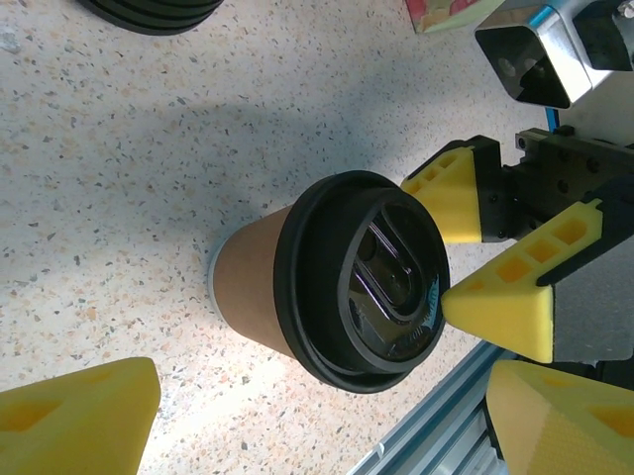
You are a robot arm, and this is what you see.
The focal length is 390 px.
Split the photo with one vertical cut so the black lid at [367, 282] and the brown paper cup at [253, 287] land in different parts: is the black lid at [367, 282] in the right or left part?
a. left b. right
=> b
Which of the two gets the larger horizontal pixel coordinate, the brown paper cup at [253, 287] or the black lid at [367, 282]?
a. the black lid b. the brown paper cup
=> a
